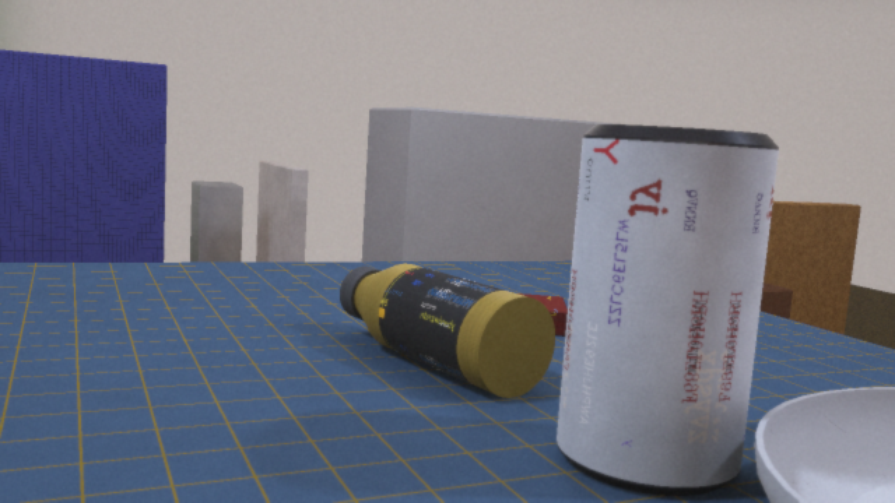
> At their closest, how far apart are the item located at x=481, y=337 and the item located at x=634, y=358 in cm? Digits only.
4.7
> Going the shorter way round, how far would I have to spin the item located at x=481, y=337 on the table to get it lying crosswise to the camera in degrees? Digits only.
53
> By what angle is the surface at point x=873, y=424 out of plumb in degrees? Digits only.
40
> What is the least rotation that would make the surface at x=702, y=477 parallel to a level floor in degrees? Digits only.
90
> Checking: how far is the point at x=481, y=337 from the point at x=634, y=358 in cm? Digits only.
9.7
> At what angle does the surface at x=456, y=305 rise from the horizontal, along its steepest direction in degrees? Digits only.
47
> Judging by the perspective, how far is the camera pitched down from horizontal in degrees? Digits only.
8
